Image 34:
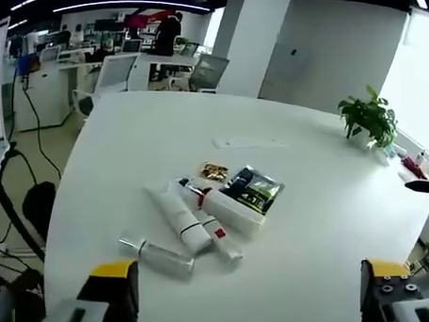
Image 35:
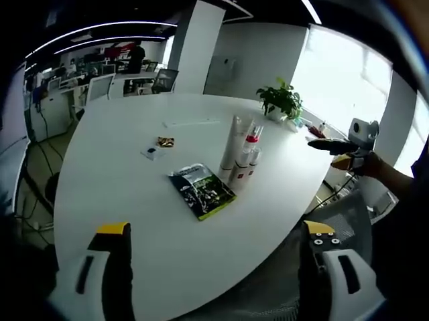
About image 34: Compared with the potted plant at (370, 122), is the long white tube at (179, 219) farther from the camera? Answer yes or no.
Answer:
no
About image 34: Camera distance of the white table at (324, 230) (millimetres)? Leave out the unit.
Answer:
376
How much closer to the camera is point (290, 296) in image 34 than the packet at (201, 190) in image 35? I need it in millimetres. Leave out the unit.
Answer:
104
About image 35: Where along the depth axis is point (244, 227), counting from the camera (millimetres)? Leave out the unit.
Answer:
291
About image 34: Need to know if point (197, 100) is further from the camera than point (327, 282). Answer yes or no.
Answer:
yes
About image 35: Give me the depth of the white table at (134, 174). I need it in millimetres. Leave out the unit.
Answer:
332
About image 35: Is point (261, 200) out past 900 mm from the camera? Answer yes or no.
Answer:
no
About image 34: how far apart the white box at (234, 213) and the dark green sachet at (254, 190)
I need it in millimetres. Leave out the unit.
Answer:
125
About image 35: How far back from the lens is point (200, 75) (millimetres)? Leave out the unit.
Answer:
2693
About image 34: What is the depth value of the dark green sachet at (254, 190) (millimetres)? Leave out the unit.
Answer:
454
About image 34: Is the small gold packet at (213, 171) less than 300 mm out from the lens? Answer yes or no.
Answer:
no
